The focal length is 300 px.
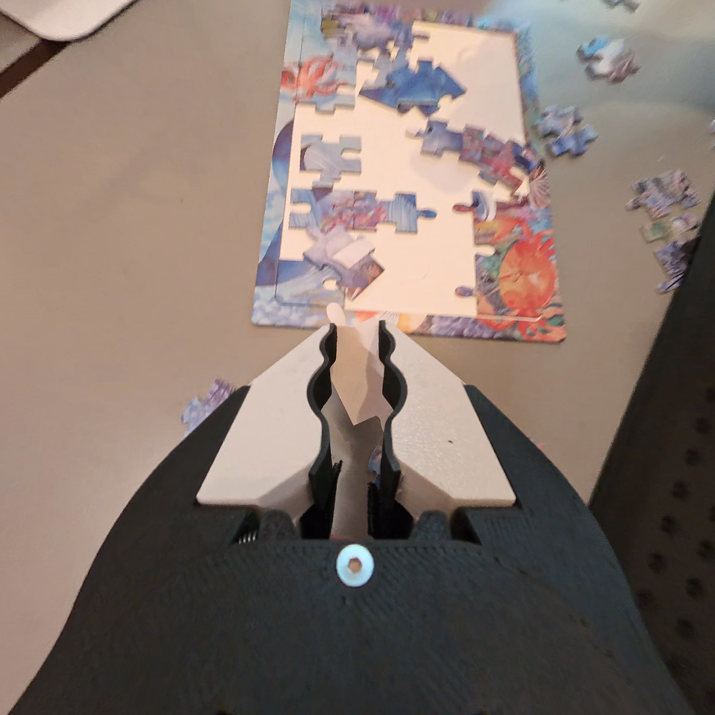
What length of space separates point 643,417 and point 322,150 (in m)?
0.29

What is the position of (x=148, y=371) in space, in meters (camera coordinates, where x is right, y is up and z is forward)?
(-0.131, -0.009, 0.188)

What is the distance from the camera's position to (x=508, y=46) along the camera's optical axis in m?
0.27

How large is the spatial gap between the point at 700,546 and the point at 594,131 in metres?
0.31

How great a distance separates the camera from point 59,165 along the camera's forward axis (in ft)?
0.70

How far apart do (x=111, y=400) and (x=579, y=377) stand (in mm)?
302

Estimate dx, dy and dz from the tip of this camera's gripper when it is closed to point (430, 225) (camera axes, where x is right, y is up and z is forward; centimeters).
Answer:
(5.5, 8.3, 7.3)

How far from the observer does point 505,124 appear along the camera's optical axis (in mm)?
248

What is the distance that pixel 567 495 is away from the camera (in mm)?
63

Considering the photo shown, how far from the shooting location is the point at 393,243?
21.9 centimetres

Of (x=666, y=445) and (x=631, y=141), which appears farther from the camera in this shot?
(x=631, y=141)

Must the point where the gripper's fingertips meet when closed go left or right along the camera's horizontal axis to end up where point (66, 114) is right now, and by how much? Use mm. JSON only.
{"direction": "left", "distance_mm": 217}

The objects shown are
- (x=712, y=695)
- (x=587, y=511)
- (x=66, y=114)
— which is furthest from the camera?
(x=66, y=114)

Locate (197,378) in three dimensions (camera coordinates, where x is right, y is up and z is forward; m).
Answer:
(-0.100, -0.013, 0.189)

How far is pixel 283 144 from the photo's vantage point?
0.23 metres

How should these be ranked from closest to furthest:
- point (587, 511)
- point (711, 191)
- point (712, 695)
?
point (587, 511) → point (712, 695) → point (711, 191)

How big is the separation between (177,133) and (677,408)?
0.39 m

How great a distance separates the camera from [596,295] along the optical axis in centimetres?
22.0

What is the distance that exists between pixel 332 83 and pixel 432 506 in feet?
1.03

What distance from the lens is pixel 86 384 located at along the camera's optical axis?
0.603 feet

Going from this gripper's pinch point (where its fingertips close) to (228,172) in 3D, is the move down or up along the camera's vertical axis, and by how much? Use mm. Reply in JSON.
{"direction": "up", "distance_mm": 121}

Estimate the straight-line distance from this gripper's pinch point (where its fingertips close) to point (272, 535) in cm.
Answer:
10.8

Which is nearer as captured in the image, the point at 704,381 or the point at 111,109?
the point at 704,381

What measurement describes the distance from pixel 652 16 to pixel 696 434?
396 millimetres

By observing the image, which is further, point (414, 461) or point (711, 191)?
point (711, 191)

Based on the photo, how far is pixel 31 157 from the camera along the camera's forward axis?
21.4 centimetres

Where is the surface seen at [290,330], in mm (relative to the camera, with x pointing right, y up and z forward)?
(-45, 18, 200)
